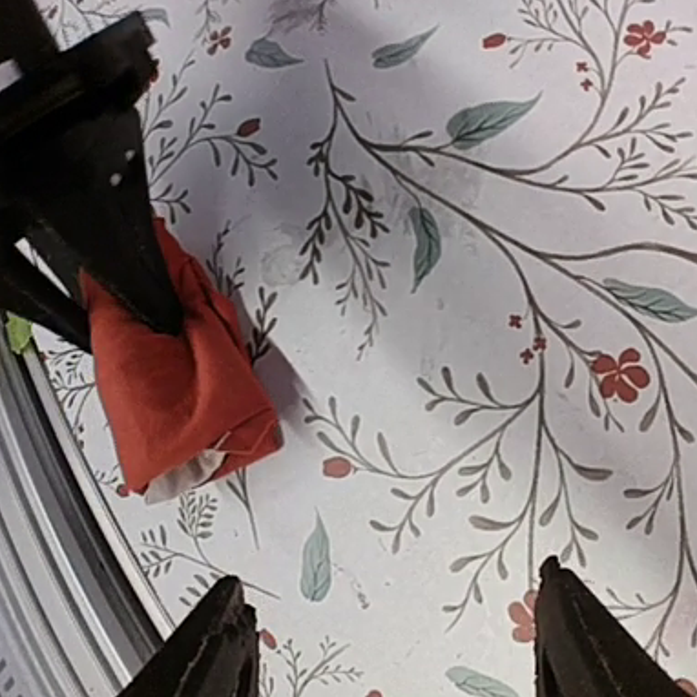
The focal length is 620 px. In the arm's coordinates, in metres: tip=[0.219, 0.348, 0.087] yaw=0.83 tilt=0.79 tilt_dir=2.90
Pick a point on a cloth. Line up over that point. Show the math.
Cloth: at (187, 405)
Where the gripper would land: (518, 527)
Gap right in the picture ≈ -0.094 m
Gap up in the picture ≈ 0.037 m
Picture right, in the arm's axes = (cos(yaw), sin(yaw)) = (cos(0.83), sin(0.83)) = (0.675, 0.738)
Picture up, in the arm's axes = (-sin(yaw), cos(yaw)) = (-0.738, 0.675)
Move = gap right × picture right + gap up × picture up = -0.094 × (0.675, 0.738) + 0.037 × (-0.738, 0.675) = (-0.091, -0.044) m
Target = tip + move = (0.219, 0.348) + (-0.091, -0.044) = (0.128, 0.304) m
Distance to move = √((-0.091)² + (-0.044)²) = 0.101 m
Lined up before the move (within 0.02 m)? 0.101 ≥ 0.02, so no
